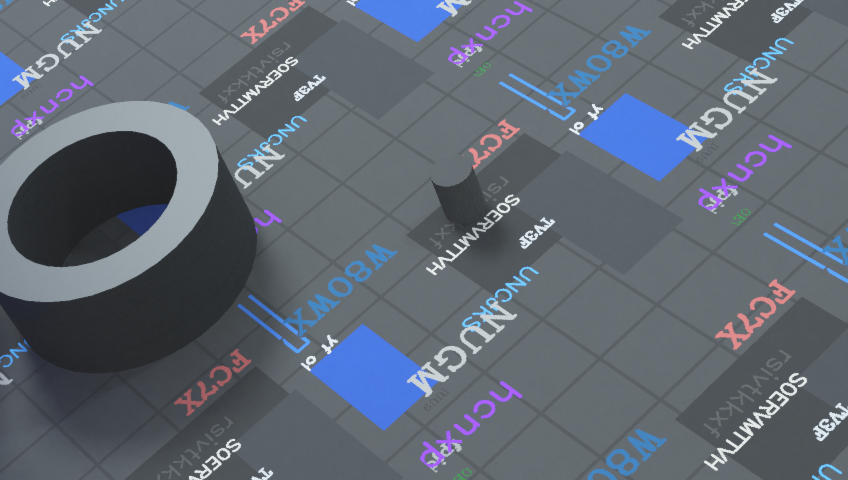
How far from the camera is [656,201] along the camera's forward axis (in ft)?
2.429

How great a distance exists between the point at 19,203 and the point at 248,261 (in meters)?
0.101

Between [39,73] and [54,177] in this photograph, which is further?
[39,73]

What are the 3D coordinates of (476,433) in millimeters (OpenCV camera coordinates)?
(20, 73, 688)

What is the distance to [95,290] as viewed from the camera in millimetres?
725

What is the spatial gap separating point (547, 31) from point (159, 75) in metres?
0.192

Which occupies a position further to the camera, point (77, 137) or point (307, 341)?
point (77, 137)

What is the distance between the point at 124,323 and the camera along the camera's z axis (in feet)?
2.423

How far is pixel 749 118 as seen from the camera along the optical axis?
756 mm

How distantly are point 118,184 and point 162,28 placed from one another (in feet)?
0.404

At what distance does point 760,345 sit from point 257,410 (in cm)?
19.9

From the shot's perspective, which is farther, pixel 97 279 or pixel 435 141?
pixel 435 141

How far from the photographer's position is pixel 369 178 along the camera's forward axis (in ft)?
2.606

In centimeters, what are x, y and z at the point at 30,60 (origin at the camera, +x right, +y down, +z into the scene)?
(-19.8, -9.0, 91.7)

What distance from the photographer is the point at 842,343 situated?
670 millimetres

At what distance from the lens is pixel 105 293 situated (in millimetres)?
725

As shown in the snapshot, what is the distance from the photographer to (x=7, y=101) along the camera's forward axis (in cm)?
90.0
